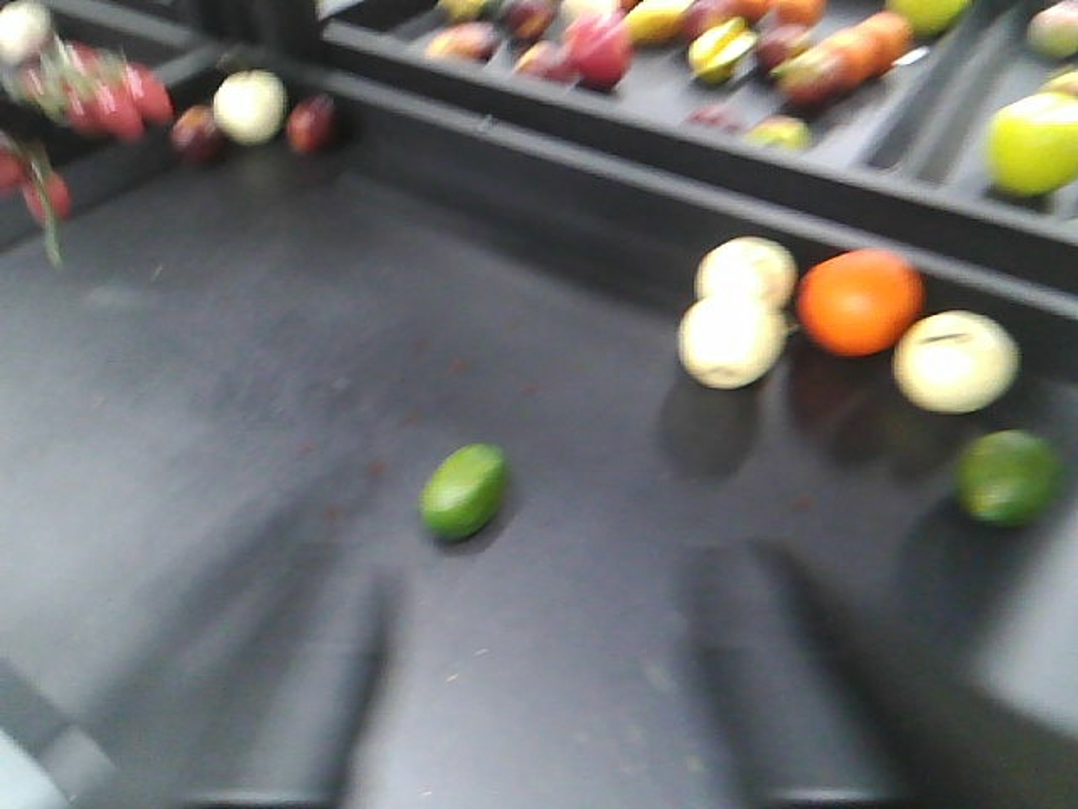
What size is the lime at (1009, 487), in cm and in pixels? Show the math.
True span: about 7.2 cm
Edges: (1009, 430), (1009, 526)
Apparent span = 526 - 430 = 96 px
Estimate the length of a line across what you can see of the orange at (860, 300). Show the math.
True span: about 9.1 cm
Edges: (845, 253), (877, 350)
Apparent span = sqrt((877 - 845)^2 + (350 - 253)^2) = 102 px
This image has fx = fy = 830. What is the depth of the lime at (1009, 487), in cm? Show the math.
Depth = focal length * true span / apparent span = 830 * 7.2 / 96 = 62.2 cm
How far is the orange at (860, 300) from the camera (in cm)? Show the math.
Depth = focal length * true span / apparent span = 830 * 9.1 / 102 = 74.0 cm
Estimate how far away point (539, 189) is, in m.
0.952
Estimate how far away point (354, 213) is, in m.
0.950
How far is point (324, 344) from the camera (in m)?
0.779
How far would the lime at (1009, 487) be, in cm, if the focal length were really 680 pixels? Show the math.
Depth = focal length * true span / apparent span = 680 * 7.2 / 96 = 51.0 cm
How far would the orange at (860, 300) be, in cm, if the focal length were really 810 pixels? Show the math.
Depth = focal length * true span / apparent span = 810 * 9.1 / 102 = 72.3 cm
